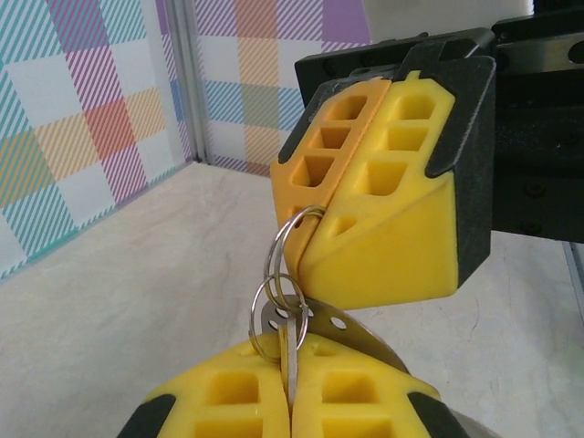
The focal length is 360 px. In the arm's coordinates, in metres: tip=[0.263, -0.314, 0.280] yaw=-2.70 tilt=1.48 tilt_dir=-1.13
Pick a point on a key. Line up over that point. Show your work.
Key: pixel (289, 352)
Where the gripper would land: (289, 355)
Error right in the picture ≈ 0.000 m
Error up in the picture ≈ -0.013 m
Picture right, in the arm's axes = (cos(yaw), sin(yaw)) = (cos(-2.70), sin(-2.70)) = (-0.904, -0.427)
Picture up, in the arm's axes = (-sin(yaw), cos(yaw)) = (0.427, -0.904)
Move = error right * picture right + error up * picture up = 0.000 * (-0.904, -0.427) + (-0.013) * (0.427, -0.904) = (-0.006, 0.012) m
Target = tip + move = (0.263, -0.314) + (-0.006, 0.012) = (0.257, -0.302) m
Distance to move = sqrt((-0.006)^2 + 0.012^2) = 0.013 m
Already lined up (within 0.02 m)? 0.013 < 0.02, so yes
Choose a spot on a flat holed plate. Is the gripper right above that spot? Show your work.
Flat holed plate: pixel (332, 322)
Where the gripper would land: (289, 355)
Error right in the picture ≈ 0.010 m
Error up in the picture ≈ -0.004 m
Picture right, in the arm's axes = (cos(yaw), sin(yaw)) = (cos(-2.70), sin(-2.70)) = (-0.904, -0.427)
Picture up, in the arm's axes = (-sin(yaw), cos(yaw)) = (0.427, -0.904)
Move = error right * picture right + error up * picture up = 0.010 * (-0.904, -0.427) + (-0.004) * (0.427, -0.904) = (-0.011, -0.001) m
Target = tip + move = (0.263, -0.314) + (-0.011, -0.001) = (0.252, -0.315) m
Distance to move = sqrt((-0.011)^2 + (-0.001)^2) = 0.011 m
Lined up (within 0.02 m)? 0.011 < 0.02, so yes
